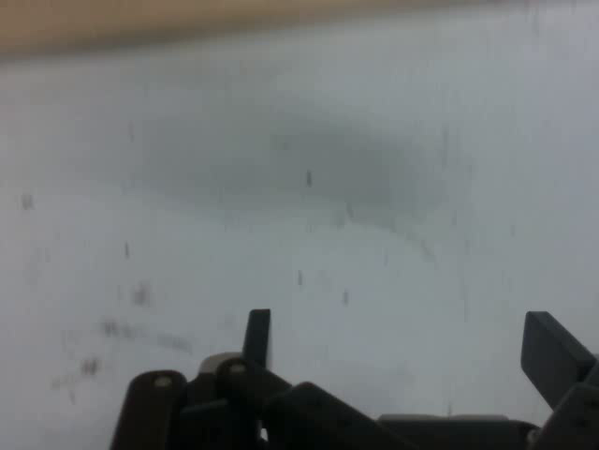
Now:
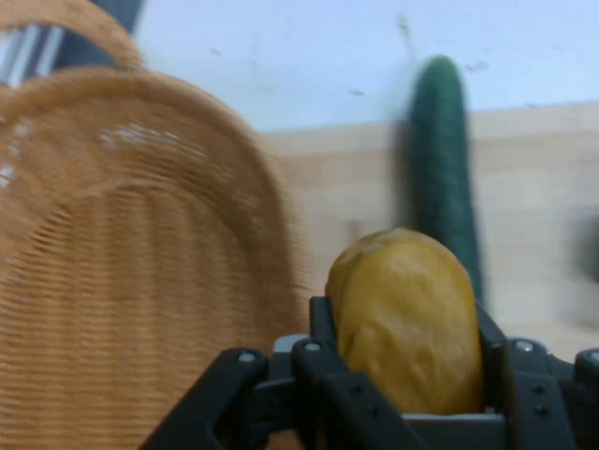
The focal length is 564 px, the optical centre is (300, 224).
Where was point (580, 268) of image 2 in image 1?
out of view
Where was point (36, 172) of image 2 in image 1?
out of view
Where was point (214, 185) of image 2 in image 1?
out of view
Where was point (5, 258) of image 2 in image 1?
out of view
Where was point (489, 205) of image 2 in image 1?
out of view
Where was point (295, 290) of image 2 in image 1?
out of view
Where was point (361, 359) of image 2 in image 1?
out of view
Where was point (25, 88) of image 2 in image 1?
out of view
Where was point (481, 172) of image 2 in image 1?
out of view
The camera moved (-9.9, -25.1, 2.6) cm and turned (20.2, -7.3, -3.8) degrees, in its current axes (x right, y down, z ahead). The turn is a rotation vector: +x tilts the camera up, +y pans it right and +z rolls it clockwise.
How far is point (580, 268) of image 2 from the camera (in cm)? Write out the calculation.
In image 1: out of view, so can't triangulate
Depth by eye ≈ 33.0 cm
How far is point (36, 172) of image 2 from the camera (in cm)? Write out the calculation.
In image 1: out of view, so can't triangulate
Depth by eye ≈ 37.3 cm
